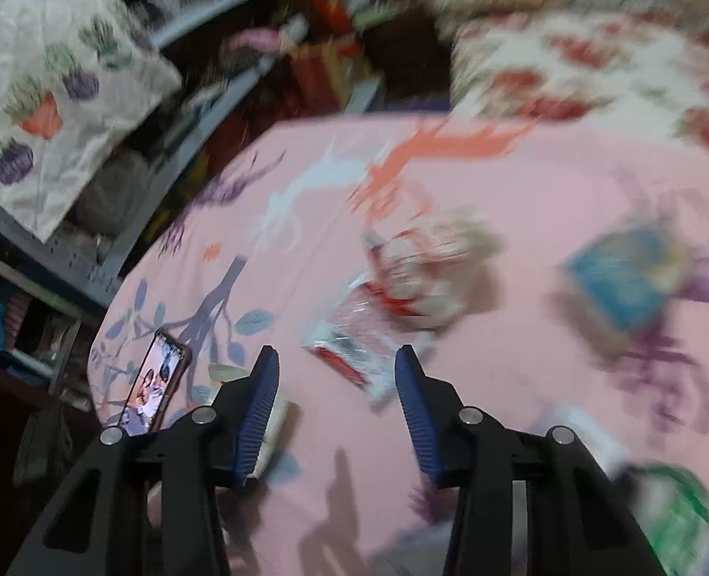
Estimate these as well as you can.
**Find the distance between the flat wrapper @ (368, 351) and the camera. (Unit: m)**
Depth: 0.222 m.

